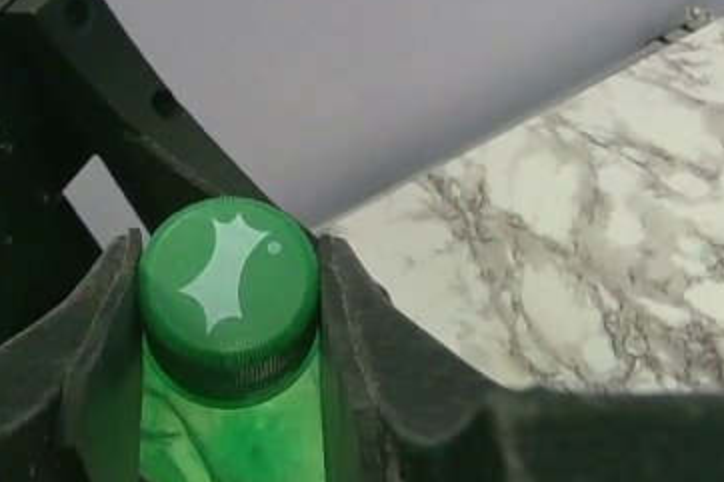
Q1. How far does the green cap at [225, 271] sit from the gripper fingertips? I need it in inches. Return JSON.
A1. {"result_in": 1.0}

